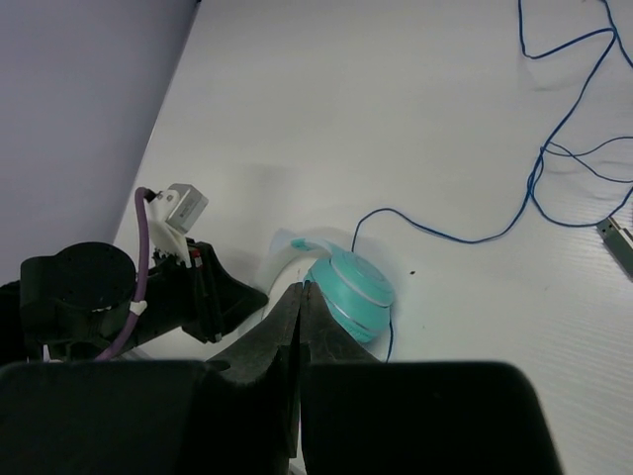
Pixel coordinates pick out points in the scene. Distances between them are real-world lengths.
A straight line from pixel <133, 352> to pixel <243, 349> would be 59 cm long.
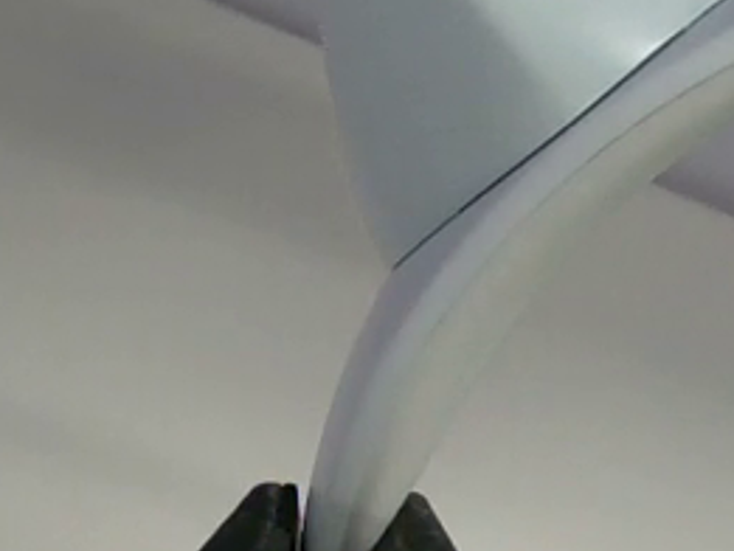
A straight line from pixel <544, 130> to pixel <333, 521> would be 5 cm long.
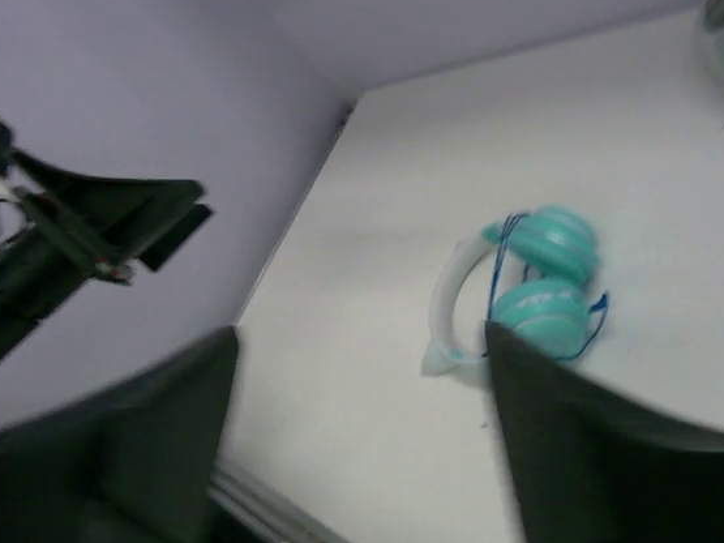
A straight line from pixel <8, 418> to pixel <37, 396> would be 4 cm long.
